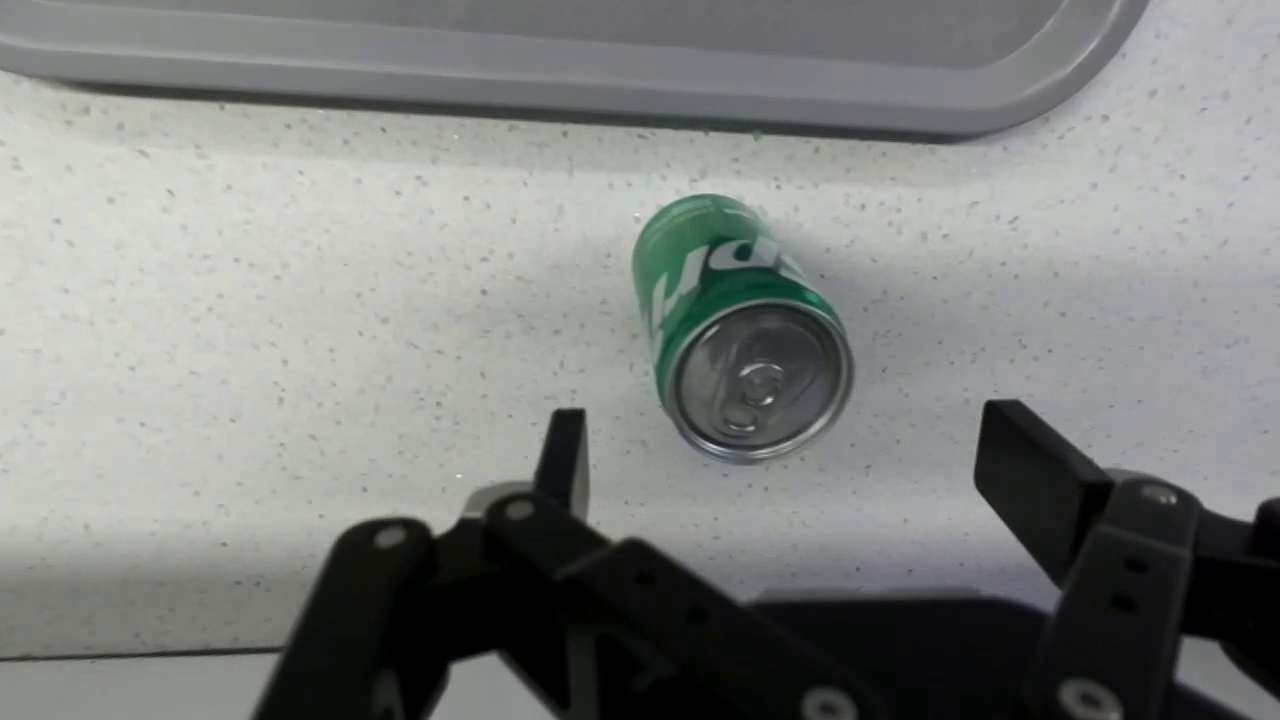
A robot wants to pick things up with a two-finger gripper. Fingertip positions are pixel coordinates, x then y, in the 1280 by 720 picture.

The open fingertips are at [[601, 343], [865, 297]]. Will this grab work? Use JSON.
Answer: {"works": true}

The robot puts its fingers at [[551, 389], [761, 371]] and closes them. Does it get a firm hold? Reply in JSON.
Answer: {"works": false, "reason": "finger_hits_object"}

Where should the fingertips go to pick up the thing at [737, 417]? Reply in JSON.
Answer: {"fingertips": [[625, 386], [849, 280]]}

